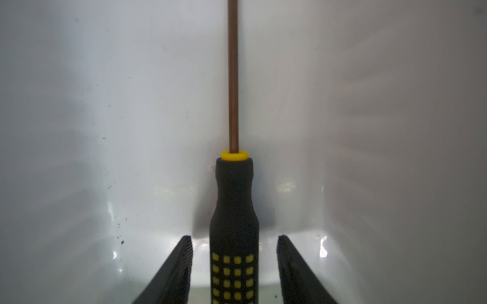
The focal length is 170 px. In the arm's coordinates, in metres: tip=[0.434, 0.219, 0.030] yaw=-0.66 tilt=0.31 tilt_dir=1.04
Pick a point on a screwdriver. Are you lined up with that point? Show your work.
Screwdriver: at (234, 225)
Going straight down, the gripper lands at: (237, 245)
Error right in the picture ≈ -0.001 m
Error up in the picture ≈ 0.014 m
Picture right, in the arm's axes = (cos(yaw), sin(yaw)) = (cos(-0.66), sin(-0.66)) = (0.790, -0.613)
Picture up, in the arm's axes = (-sin(yaw), cos(yaw)) = (0.613, 0.790)
Move = error right × picture right + error up × picture up = -0.001 × (0.790, -0.613) + 0.014 × (0.613, 0.790) = (0.008, 0.012) m
New position = tip + move = (0.434, 0.219) + (0.008, 0.012) = (0.442, 0.231) m
Distance to move = √(0.008² + 0.012²) = 0.014 m
Lined up (within 0.02 m)? 0.014 < 0.02, so yes
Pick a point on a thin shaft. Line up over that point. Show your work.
Thin shaft: at (230, 119)
Going straight down, the gripper lands at: (237, 245)
Error right in the picture ≈ -0.004 m
Error up in the picture ≈ 0.064 m
Picture right, in the arm's axes = (cos(yaw), sin(yaw)) = (cos(-0.66), sin(-0.66)) = (0.790, -0.613)
Picture up, in the arm's axes = (-sin(yaw), cos(yaw)) = (0.613, 0.790)
Move = error right × picture right + error up × picture up = -0.004 × (0.790, -0.613) + 0.064 × (0.613, 0.790) = (0.036, 0.053) m
New position = tip + move = (0.434, 0.219) + (0.036, 0.053) = (0.470, 0.272) m
Distance to move = √(0.036² + 0.053²) = 0.064 m
Lined up before the move (within 0.02 m)? 0.064 ≥ 0.02, so no
